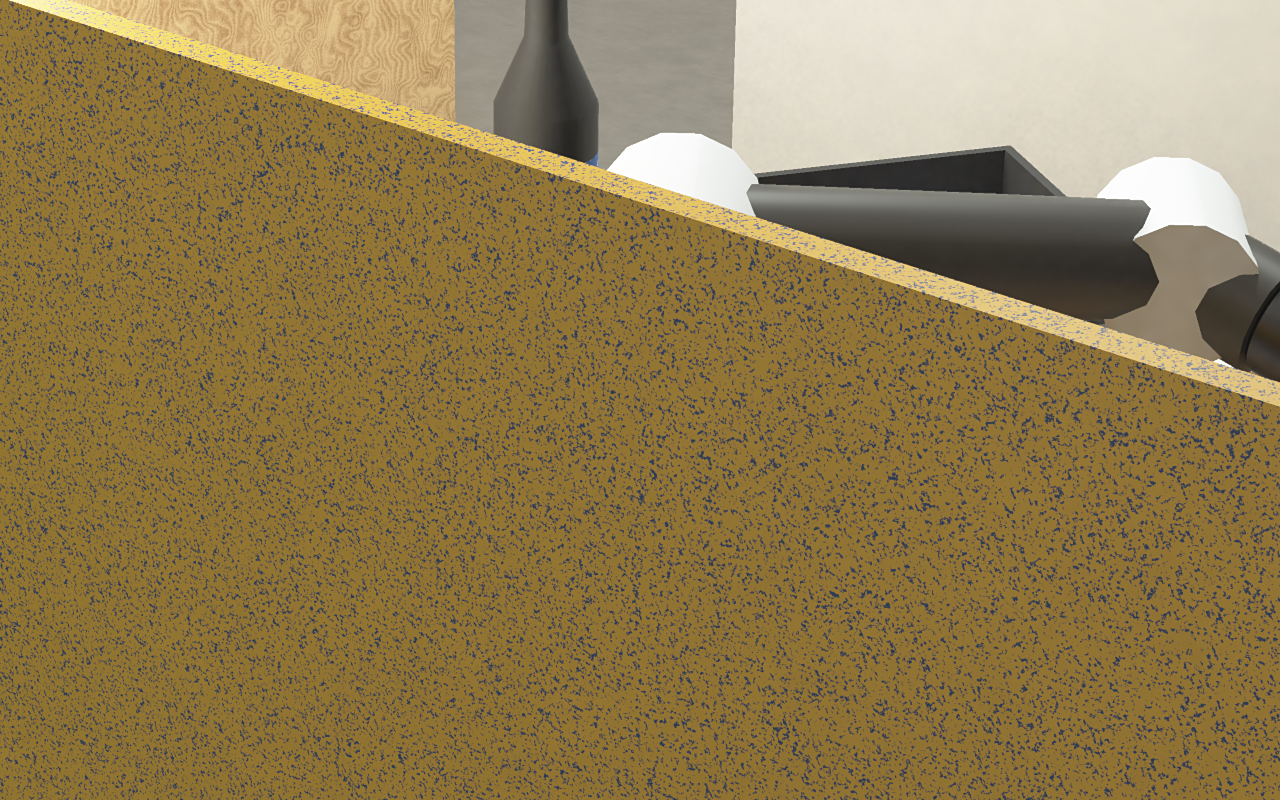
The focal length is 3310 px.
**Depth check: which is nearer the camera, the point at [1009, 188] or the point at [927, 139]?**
point at [1009, 188]

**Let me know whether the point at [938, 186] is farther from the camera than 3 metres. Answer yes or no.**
no

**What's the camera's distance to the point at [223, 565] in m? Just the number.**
1.81

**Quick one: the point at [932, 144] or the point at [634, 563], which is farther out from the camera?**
point at [932, 144]

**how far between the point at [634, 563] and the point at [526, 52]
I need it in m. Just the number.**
0.81

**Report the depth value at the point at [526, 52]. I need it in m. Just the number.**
2.35

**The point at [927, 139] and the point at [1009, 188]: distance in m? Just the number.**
0.38

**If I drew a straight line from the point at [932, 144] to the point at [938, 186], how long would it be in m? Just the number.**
0.38

